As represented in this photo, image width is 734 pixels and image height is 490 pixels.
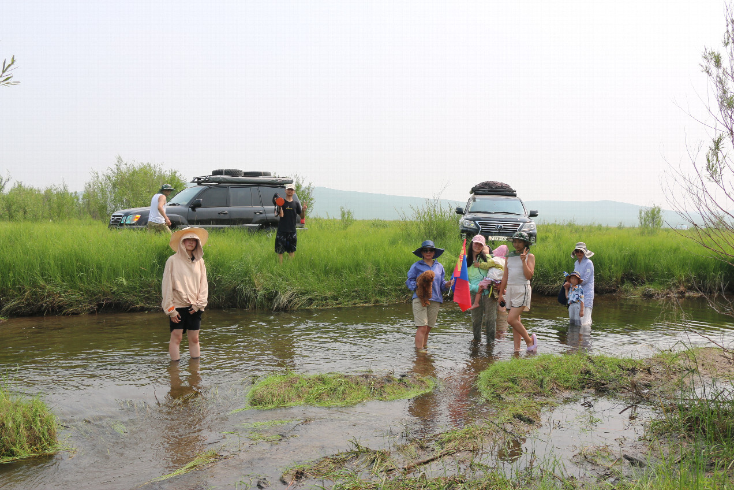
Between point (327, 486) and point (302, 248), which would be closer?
point (327, 486)

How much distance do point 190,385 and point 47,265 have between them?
6.15 metres

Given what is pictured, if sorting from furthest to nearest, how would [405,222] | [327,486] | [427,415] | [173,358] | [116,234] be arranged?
[405,222] > [116,234] > [173,358] > [427,415] > [327,486]

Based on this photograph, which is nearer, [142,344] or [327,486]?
[327,486]

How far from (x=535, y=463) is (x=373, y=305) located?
793 centimetres

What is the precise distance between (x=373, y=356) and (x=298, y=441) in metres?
3.21

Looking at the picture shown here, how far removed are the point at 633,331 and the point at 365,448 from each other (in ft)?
23.2

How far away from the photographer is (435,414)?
5453 mm

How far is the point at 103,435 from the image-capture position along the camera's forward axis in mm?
4973

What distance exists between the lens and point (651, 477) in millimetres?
3936

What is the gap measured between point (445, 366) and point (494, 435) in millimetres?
2544

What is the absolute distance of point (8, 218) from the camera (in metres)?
22.2

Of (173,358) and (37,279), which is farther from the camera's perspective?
(37,279)

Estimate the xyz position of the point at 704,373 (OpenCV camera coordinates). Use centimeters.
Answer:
(406, 155, 678)

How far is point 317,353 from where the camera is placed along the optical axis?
8.02 metres

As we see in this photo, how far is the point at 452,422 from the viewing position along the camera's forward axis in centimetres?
523

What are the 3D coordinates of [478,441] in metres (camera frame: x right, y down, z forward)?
(0.92, 1.62, 4.65)

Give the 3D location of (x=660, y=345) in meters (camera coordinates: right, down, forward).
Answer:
(4.55, 1.55, 8.73)

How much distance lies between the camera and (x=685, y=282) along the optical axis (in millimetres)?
14055

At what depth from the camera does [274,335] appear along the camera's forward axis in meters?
9.18

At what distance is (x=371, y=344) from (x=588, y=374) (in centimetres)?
326

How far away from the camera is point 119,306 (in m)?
11.1

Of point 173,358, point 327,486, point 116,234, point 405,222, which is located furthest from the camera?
point 405,222
